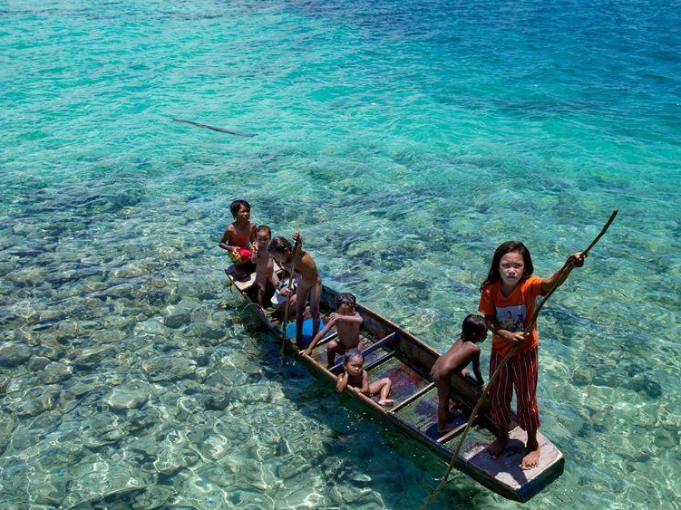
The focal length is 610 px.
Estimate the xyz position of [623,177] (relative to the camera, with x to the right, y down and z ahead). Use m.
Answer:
(8.86, -2.45, 18.40)

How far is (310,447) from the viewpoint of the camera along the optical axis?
9.06m

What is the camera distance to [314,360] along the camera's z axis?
988 centimetres

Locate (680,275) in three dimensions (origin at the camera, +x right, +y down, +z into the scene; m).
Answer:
(7.48, 0.46, 12.79)

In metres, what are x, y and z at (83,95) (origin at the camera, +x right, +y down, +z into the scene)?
(-11.60, -7.28, 29.31)

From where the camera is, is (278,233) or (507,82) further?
(507,82)

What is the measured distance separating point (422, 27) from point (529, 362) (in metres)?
42.7

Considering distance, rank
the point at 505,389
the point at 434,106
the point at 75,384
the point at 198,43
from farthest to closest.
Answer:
1. the point at 198,43
2. the point at 434,106
3. the point at 75,384
4. the point at 505,389

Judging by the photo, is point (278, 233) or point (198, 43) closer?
point (278, 233)

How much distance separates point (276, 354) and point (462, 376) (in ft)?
12.8

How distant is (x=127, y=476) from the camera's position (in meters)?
8.76

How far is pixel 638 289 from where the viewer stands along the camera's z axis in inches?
491

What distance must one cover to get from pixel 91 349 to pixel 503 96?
72.0ft

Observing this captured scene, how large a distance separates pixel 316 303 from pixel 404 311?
2.30 m

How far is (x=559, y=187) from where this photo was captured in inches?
700

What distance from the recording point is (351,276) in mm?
13569

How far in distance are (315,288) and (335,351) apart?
1256 millimetres

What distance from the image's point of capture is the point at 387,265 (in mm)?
13919

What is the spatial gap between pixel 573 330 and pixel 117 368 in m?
8.31

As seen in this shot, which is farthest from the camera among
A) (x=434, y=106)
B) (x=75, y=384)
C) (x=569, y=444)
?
(x=434, y=106)

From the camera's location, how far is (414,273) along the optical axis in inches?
535

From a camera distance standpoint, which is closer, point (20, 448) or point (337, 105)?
point (20, 448)

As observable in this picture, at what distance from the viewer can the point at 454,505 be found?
26.0 feet
